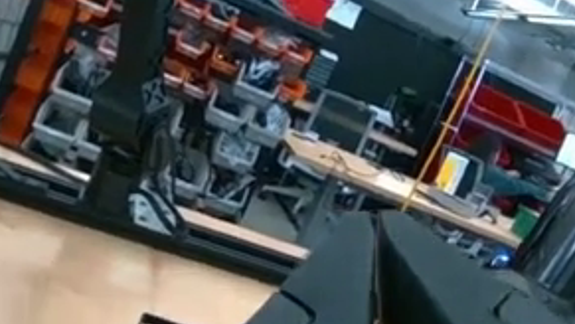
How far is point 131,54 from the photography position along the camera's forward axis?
2.175ft

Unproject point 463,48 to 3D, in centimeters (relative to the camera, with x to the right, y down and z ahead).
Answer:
(134.5, -87.1, 480.7)

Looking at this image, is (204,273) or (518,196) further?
(518,196)

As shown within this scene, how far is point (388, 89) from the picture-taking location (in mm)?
4573

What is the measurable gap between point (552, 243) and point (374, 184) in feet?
6.882

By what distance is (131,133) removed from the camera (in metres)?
0.687

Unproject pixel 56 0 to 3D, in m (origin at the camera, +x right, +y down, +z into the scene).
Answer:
(-0.856, -0.600, 2.369)

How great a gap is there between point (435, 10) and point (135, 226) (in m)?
4.592

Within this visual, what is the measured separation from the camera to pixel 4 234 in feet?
1.990

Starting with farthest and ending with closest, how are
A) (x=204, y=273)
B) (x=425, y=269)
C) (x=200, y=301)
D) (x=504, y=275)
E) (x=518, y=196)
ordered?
(x=518, y=196), (x=204, y=273), (x=200, y=301), (x=504, y=275), (x=425, y=269)

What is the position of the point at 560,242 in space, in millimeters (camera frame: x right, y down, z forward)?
(143, 42, 333)

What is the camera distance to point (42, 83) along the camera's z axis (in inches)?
93.59

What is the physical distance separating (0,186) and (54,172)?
0.297 feet

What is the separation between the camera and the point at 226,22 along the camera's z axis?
2.315 m

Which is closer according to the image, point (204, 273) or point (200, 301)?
point (200, 301)

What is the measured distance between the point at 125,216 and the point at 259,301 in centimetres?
17.6

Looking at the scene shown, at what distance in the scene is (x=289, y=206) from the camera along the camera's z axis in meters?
3.659

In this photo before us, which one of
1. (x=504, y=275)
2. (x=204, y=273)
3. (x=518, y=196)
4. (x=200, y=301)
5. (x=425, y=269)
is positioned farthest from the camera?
(x=518, y=196)

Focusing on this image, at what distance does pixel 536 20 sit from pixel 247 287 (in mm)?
4806

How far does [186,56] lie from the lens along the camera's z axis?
2.364 metres

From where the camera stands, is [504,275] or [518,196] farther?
[518,196]

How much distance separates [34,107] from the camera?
236.7 centimetres

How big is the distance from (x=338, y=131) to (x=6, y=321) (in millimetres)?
3338
